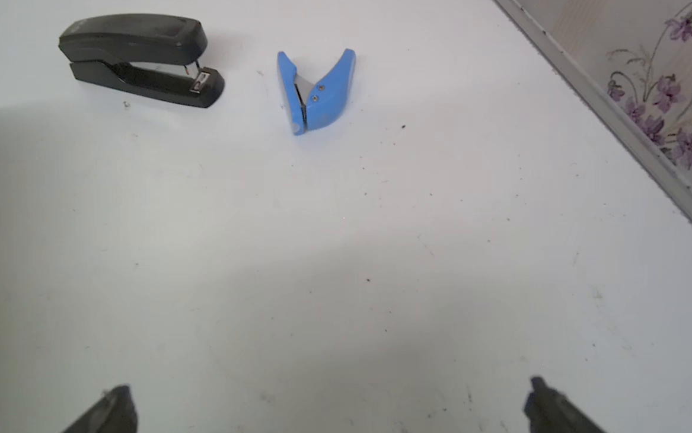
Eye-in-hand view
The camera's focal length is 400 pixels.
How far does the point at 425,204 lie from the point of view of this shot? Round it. Roughly 23 cm
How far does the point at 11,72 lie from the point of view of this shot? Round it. Roughly 26 cm
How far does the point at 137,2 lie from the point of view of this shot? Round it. Roughly 32 cm
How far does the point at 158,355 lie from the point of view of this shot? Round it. Roughly 17 cm
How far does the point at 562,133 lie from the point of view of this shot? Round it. Roughly 26 cm
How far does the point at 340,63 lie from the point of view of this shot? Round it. Roughly 25 cm
